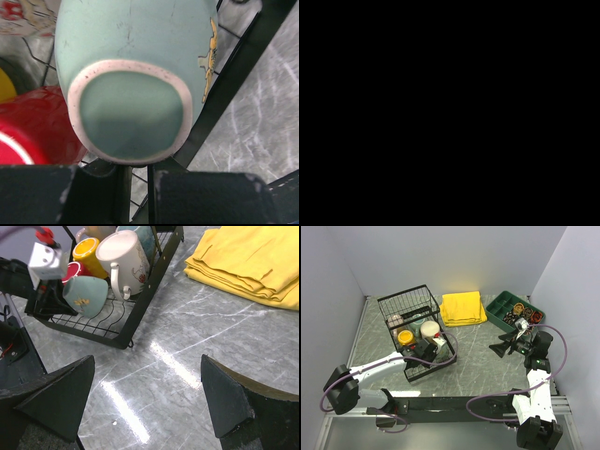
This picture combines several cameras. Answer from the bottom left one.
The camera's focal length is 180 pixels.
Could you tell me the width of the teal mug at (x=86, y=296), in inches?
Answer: Somewhere near 3.2 inches.
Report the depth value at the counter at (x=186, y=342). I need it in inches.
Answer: It's roughly 15.3 inches from the lens.
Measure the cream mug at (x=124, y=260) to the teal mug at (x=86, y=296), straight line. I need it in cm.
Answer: Roughly 11.1 centimeters in a straight line.
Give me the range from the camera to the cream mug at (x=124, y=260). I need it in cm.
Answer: Approximately 38.4 centimeters.
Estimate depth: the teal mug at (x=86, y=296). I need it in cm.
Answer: I'd estimate 35.1 centimeters.
